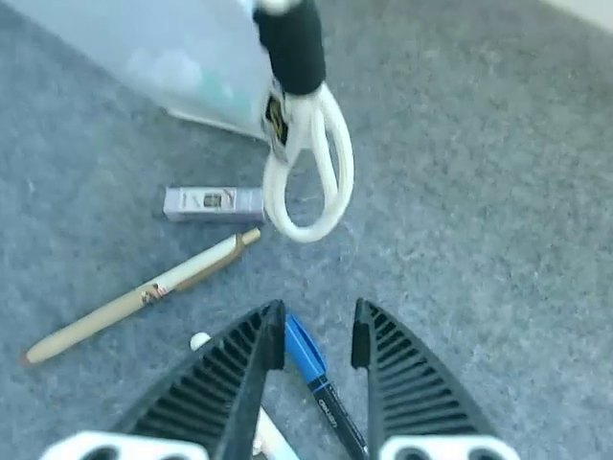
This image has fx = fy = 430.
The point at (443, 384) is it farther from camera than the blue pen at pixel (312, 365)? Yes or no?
no

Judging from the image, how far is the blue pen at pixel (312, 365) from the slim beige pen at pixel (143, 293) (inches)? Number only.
4.0

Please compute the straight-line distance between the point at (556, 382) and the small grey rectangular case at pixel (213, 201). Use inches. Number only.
8.7

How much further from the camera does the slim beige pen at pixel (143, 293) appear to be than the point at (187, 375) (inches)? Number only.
5.8

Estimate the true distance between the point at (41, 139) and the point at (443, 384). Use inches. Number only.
11.8

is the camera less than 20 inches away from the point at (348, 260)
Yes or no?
yes

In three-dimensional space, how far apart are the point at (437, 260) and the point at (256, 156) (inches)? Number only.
5.3

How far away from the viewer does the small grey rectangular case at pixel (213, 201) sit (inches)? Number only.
10.2

